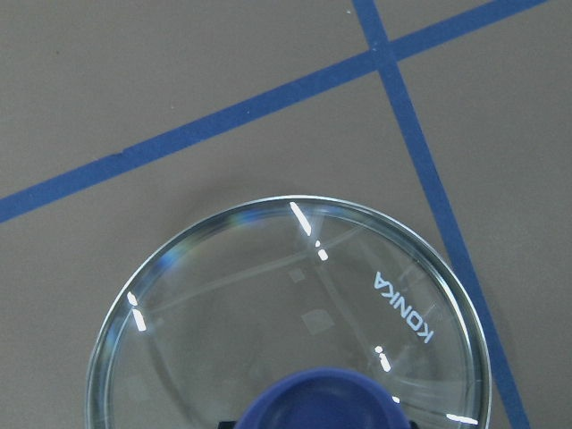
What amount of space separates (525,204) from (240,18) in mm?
172

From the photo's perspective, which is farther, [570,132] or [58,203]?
[570,132]

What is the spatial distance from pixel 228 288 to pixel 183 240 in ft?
0.10

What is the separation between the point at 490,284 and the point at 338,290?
0.08 metres

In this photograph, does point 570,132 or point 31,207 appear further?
point 570,132

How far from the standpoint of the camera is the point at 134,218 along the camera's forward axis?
0.20m

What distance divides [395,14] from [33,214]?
0.652 feet

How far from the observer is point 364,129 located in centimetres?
20.6

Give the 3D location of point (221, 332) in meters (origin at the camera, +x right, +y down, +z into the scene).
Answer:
(-0.032, 0.058, 0.207)

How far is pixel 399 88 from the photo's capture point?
0.21m

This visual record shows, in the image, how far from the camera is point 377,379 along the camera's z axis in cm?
20.9

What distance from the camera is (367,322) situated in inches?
8.23

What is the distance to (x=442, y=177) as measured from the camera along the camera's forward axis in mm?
212

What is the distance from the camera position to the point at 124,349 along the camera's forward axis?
19.8 cm

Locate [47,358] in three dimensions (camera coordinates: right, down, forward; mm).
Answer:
(-116, 70, 202)

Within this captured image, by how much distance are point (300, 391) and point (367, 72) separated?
0.15 metres

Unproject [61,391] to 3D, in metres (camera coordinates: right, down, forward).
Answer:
(-0.111, 0.087, 0.204)

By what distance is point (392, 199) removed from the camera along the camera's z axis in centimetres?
21.0

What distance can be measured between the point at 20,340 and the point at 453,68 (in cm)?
25.2

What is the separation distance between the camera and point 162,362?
20.4 cm
